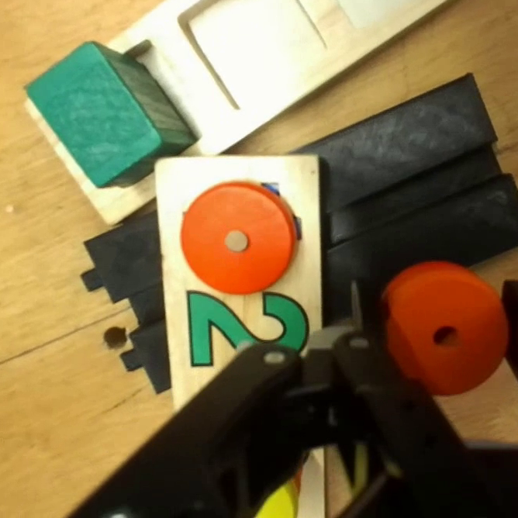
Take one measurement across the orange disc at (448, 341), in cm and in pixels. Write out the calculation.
Real size ≈ 3.7 cm
Opposite edges: (438, 261), (455, 393)
Size in pixels = √((455 − 438)² + (393 − 261)²) = 133 px
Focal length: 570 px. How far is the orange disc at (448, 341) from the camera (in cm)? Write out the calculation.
Distance from the camera = focal length × real size ÷ size in pixels = 570 × 3.7 ÷ 133 = 15.9 cm
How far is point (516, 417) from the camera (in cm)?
22.9
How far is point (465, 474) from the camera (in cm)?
7.8
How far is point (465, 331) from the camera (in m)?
0.158
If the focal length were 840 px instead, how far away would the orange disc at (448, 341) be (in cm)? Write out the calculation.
Distance from the camera = focal length × real size ÷ size in pixels = 840 × 3.7 ÷ 133 = 23.4 cm
